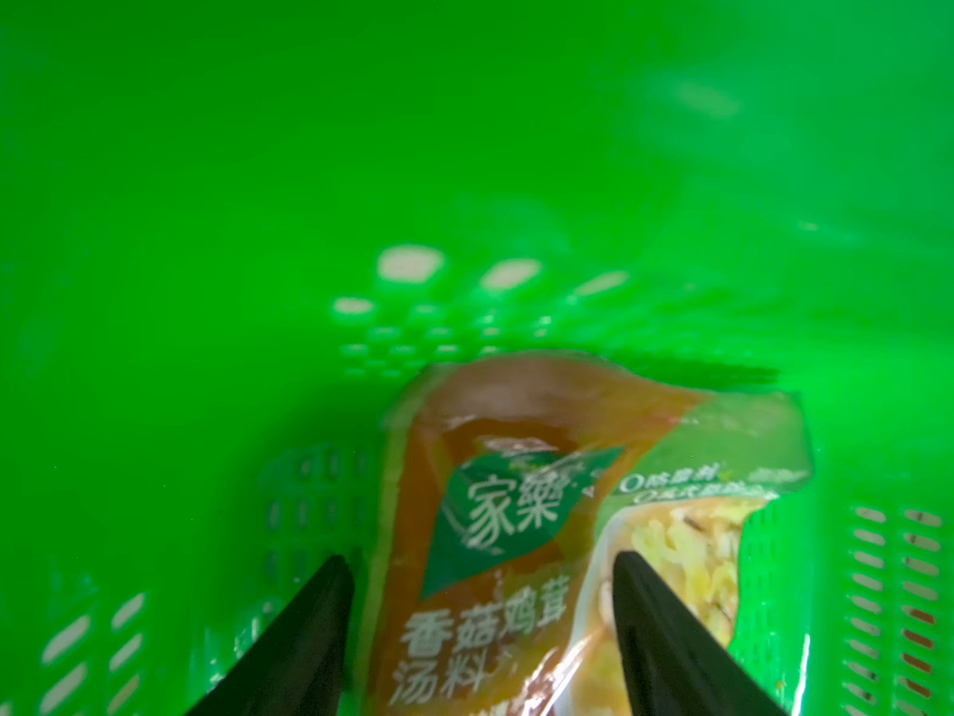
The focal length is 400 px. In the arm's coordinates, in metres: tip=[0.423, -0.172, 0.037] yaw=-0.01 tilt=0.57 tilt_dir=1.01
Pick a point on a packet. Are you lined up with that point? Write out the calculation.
Packet: pixel (556, 460)
Where the gripper would land: (484, 576)
Gap right in the image ≈ 0.010 m
Gap up in the image ≈ 0.029 m
Image right, in the arm's axes = (cos(yaw), sin(yaw)) = (cos(-0.01), sin(-0.01)) = (1.000, -0.010)
Image up, in the arm's axes = (-sin(yaw), cos(yaw)) = (0.010, 1.000)
Move = gap right × image right + gap up × image up = 0.010 × (1.000, -0.010) + 0.029 × (0.010, 1.000) = (0.010, 0.029) m
Target = tip + move = (0.423, -0.172) + (0.010, 0.029) = (0.433, -0.143) m
Length of the move = √(0.010² + 0.029²) = 0.031 m
Lined up (within 0.02 m)? 0.031 ≥ 0.02, so no
